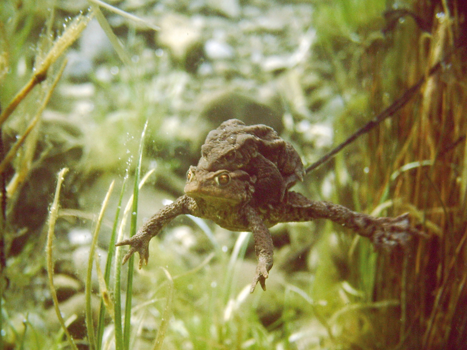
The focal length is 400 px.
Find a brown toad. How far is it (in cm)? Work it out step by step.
Location: (258, 214)
Endpoints: (115, 244), (414, 230)
Span in pixels = sqrt((414 - 115)^2 + (244 - 230)^2) = 299 px
Physical span ≈ 15.0 cm
Depth = focal length * physical span / span in pixels = 400 * 15.0 / 299 = 20.1 cm
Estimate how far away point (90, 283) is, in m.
0.278
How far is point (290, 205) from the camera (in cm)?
20.3
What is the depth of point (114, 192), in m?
0.270
